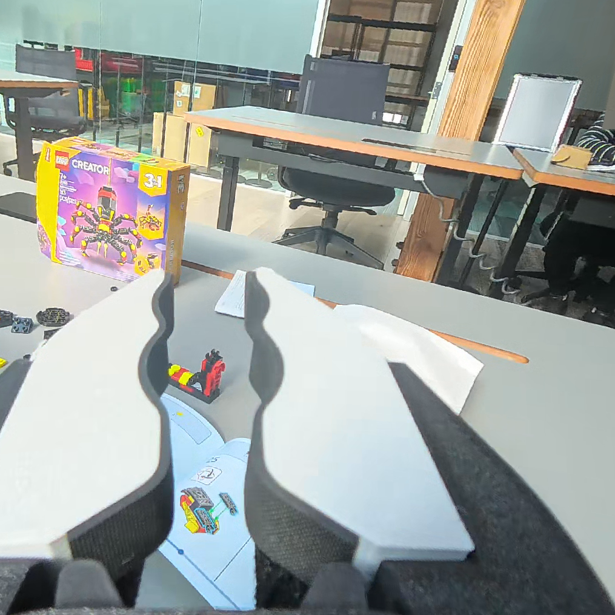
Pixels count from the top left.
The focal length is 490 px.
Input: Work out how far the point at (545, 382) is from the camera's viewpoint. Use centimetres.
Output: 54.0 cm
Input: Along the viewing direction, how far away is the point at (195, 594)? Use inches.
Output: 9.6 in
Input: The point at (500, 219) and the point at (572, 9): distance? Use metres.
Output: 1.327 m
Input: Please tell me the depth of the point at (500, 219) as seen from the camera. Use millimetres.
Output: 4010 mm
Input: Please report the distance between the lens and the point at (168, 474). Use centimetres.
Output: 7.1 cm
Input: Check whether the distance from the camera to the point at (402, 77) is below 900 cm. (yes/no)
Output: yes
